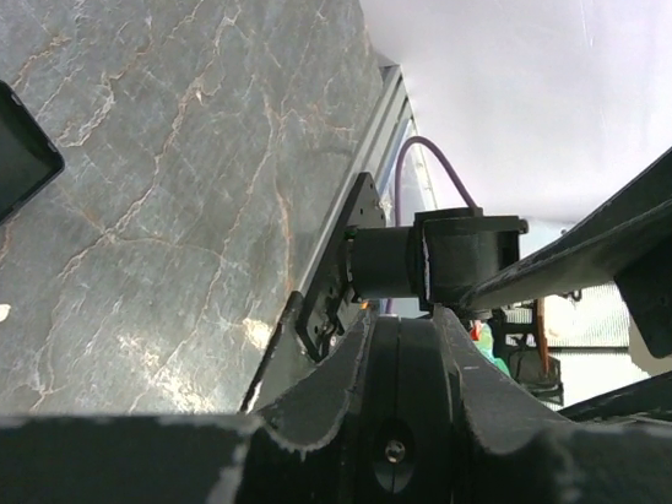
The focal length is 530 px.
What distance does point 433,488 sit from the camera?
0.240 feet

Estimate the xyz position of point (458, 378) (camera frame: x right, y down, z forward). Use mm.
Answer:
(22, 22, 92)

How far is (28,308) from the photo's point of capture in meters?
0.218

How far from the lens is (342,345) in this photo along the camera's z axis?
4.46 inches

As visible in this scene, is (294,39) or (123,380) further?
(294,39)

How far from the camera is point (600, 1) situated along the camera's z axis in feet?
1.750

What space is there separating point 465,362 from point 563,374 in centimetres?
443.6

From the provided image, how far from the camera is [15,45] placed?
0.712 feet

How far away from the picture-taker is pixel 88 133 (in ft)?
0.804

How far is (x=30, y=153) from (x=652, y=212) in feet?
0.743

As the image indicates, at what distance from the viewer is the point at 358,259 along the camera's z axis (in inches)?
17.63

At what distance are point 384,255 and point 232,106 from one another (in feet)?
0.558

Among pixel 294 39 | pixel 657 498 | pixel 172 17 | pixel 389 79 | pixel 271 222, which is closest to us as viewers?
pixel 657 498

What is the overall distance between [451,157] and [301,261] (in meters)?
0.403

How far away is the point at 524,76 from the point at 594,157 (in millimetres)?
155

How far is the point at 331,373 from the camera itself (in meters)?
0.097

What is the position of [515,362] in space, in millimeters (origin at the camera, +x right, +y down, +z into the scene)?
(1396, 858, 3945)

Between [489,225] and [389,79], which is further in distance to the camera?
[389,79]

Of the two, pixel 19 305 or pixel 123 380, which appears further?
pixel 123 380

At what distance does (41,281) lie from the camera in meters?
0.222

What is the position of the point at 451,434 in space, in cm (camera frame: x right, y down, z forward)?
(1.9, 2.9, 8.2)

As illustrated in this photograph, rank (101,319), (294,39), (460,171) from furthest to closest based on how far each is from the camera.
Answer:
(460,171) → (294,39) → (101,319)

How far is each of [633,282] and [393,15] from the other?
51.8 centimetres
